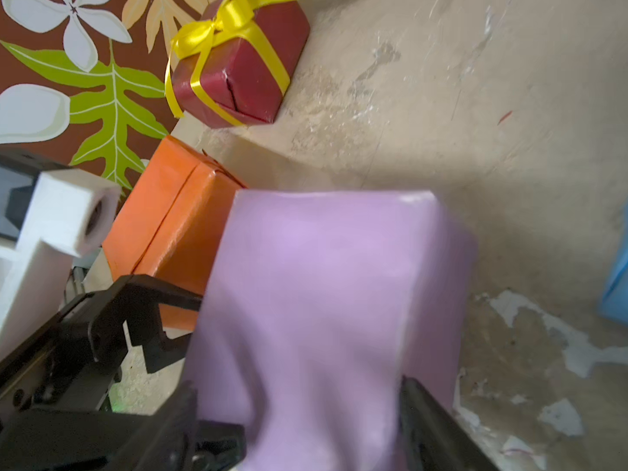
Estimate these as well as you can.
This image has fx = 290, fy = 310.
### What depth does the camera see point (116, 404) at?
32.2 centimetres

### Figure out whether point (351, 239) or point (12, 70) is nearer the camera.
point (351, 239)

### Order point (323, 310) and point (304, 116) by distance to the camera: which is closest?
point (323, 310)

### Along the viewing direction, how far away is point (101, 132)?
47.5 centimetres

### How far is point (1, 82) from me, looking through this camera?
37.4 centimetres

